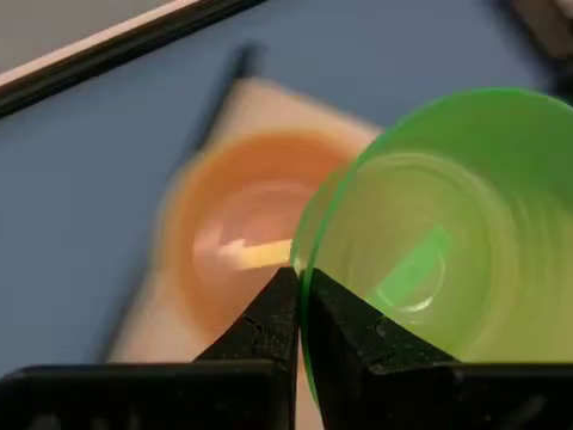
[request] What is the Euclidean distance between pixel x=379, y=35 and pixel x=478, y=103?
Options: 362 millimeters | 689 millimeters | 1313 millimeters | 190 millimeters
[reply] 362 millimeters
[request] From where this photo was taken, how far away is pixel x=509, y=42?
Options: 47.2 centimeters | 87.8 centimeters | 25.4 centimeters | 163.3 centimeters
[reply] 47.2 centimeters
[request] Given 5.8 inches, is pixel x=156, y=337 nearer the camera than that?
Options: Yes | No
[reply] No
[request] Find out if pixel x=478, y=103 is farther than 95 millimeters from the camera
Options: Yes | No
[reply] Yes
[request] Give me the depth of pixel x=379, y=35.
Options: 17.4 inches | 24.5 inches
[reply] 17.4 inches
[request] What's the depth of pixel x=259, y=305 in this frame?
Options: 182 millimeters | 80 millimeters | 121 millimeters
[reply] 80 millimeters
